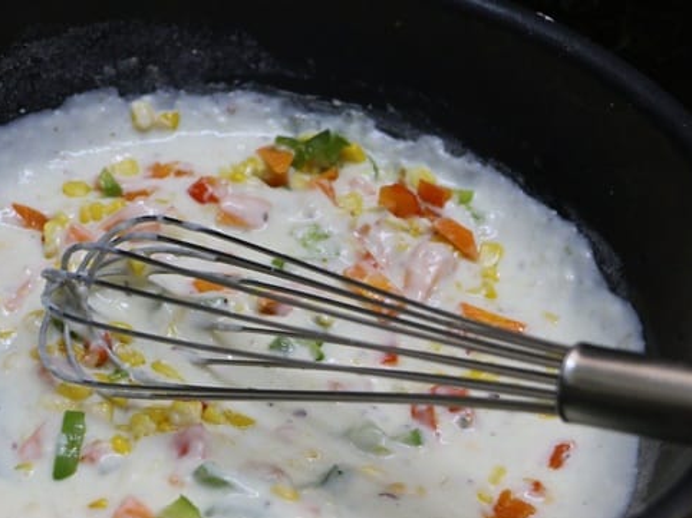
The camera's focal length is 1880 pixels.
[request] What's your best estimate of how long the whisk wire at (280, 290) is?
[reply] 13.5 cm
